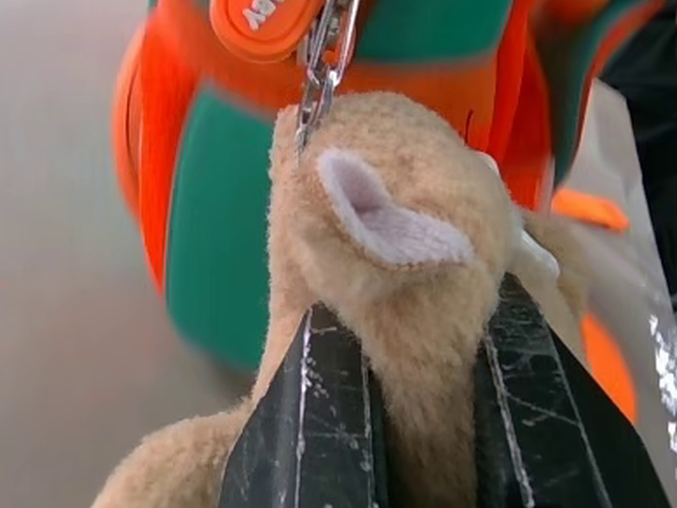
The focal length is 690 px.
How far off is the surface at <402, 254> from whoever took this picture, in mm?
70 mm.
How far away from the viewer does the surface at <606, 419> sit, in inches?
2.5 in.
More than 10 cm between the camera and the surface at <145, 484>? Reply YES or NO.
NO.
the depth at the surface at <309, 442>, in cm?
6.0 cm.
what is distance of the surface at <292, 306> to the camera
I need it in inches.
3.0 in.
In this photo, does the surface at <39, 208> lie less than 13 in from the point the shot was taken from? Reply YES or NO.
YES.
